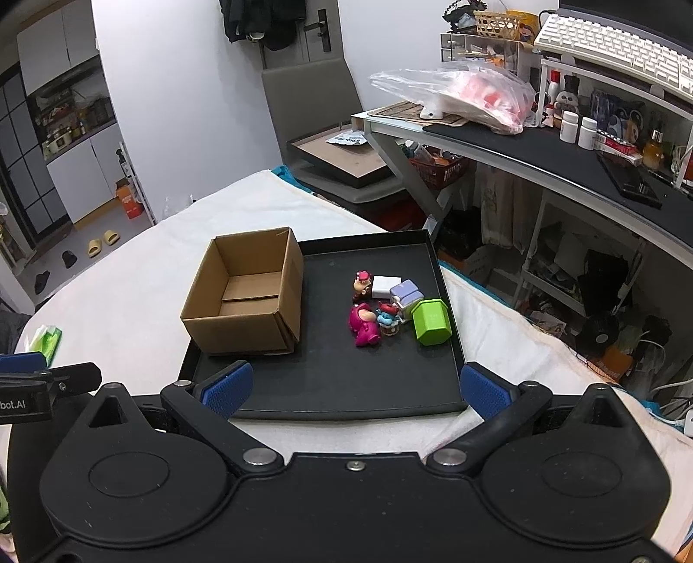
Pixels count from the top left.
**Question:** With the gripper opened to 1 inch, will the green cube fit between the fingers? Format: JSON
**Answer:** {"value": false}

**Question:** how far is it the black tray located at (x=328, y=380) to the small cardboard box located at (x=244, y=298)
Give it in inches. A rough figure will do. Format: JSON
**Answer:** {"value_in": 8}

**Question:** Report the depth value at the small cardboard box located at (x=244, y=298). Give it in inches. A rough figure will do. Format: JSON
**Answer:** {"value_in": 21}

